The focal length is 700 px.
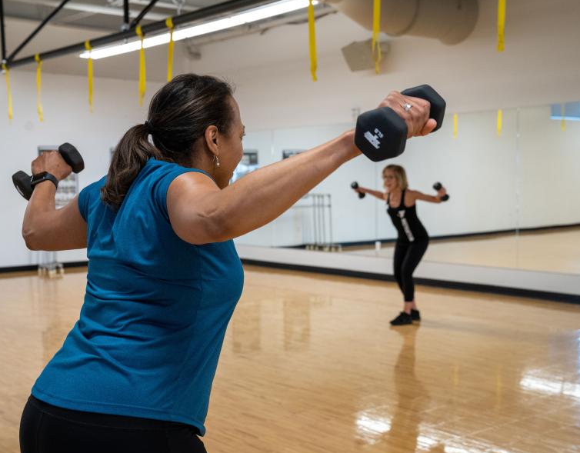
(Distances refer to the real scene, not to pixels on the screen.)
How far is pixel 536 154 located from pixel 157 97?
759 cm

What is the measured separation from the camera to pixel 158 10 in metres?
10.4

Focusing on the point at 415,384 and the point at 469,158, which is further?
the point at 469,158

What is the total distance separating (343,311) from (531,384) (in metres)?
2.96

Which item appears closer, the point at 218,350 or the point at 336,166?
the point at 336,166

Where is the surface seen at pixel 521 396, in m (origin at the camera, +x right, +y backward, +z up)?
(1.43, -4.37, -1.05)

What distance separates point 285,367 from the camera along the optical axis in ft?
16.9

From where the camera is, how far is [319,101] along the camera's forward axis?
34.0 ft

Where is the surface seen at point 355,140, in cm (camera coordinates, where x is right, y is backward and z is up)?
(10, -105, 13)

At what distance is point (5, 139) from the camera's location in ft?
35.9

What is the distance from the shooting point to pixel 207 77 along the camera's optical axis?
1.34m

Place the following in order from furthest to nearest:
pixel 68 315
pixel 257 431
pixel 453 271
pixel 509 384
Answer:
pixel 453 271 → pixel 68 315 → pixel 509 384 → pixel 257 431

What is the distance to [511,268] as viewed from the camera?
8143 millimetres

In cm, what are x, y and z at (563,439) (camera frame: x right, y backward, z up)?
(141, -362, -109)

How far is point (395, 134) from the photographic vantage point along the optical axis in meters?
1.04

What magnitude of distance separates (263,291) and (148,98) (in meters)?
5.26

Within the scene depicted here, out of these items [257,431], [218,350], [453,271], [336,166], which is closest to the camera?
[336,166]

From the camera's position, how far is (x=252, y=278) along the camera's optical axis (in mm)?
10085

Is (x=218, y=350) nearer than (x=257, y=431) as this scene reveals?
Yes

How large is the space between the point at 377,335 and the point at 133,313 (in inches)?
203

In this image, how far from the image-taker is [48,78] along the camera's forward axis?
11.4 m

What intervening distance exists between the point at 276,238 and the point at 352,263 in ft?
5.97

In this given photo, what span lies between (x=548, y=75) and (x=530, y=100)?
349 mm
